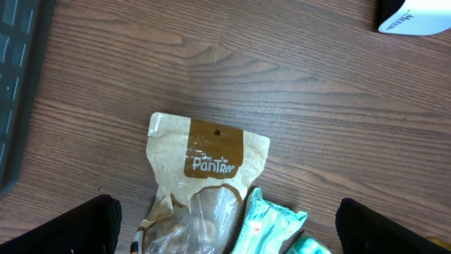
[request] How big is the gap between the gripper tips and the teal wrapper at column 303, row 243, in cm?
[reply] Roughly 25.1 cm.
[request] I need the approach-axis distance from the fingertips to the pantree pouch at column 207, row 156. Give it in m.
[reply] About 0.143 m.
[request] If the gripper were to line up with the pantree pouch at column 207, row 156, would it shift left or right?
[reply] Left, that's it.
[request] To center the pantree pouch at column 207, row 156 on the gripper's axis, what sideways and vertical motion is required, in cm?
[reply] Shift 2.0 cm left and 6.8 cm down.
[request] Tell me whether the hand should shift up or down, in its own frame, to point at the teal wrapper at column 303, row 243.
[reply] Move down.
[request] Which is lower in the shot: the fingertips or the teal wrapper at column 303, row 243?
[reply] In the shot, the teal wrapper at column 303, row 243 appears lower than the fingertips.
